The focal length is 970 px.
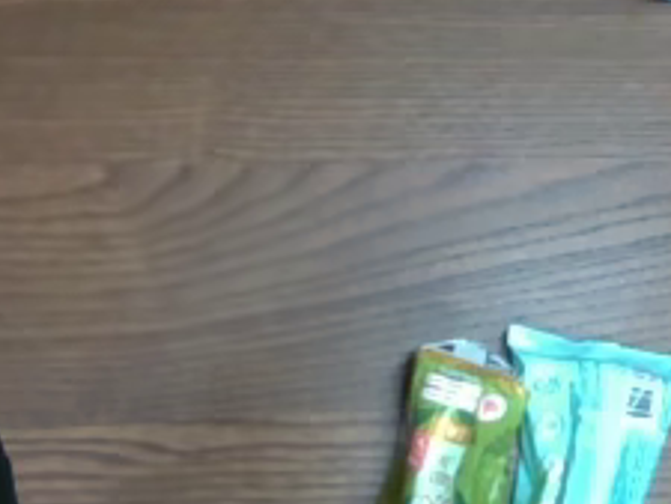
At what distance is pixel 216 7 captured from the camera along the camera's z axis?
51.0 cm

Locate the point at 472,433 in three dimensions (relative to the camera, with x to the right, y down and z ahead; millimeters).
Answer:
(59, 77, 419)

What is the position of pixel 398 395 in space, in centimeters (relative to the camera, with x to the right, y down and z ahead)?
(3.1, 6.6, 46.7)

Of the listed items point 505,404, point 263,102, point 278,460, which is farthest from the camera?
point 263,102

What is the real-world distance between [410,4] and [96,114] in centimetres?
16.7

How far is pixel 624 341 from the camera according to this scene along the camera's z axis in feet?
1.523

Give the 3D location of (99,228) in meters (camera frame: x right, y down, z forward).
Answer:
(-0.110, -0.013, 0.490)

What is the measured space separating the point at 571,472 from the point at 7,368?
10.20 inches

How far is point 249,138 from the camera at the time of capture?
0.495m

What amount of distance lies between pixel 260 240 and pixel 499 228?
11.6cm

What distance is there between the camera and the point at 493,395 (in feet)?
1.383

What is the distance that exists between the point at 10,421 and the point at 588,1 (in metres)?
0.348

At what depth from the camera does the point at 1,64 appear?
50.9 cm

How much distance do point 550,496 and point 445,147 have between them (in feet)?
0.573

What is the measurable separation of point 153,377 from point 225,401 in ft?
0.114

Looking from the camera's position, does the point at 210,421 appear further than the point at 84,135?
No

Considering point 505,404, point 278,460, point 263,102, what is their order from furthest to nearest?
point 263,102, point 278,460, point 505,404

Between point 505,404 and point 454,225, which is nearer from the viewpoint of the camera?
point 505,404

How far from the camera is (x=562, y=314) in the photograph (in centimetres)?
46.9

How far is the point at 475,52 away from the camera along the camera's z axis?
19.59 inches

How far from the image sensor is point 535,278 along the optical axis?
1.552ft

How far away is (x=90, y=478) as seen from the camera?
1.534 feet
